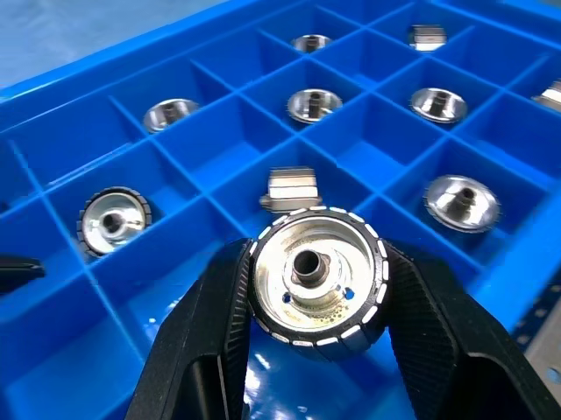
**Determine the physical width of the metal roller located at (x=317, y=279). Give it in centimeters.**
3.3

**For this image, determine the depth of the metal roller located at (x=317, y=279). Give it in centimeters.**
8.2

